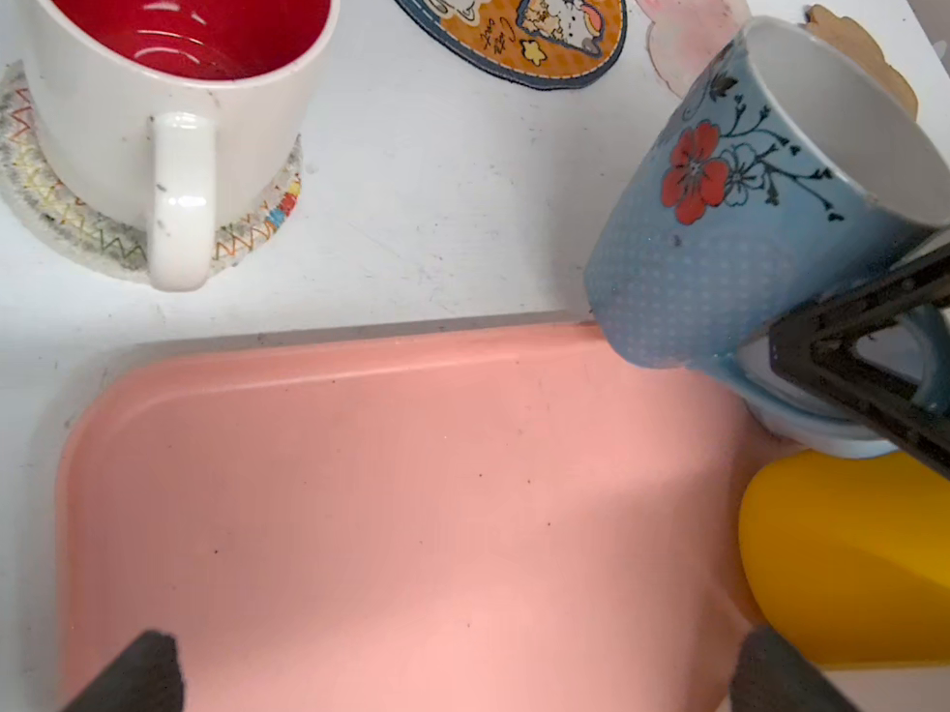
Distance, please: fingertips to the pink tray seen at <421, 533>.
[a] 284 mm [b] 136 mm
[b] 136 mm
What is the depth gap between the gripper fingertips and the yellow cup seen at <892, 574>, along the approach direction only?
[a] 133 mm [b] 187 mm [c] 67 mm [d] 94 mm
[d] 94 mm
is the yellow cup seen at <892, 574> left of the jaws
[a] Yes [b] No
[b] No
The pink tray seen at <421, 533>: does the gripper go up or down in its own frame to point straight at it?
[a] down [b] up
[a] down
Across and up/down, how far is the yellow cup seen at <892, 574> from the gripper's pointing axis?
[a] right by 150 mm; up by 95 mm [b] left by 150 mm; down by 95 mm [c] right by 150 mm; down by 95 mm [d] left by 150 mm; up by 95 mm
[c] right by 150 mm; down by 95 mm
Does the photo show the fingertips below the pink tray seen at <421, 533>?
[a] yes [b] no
[a] yes
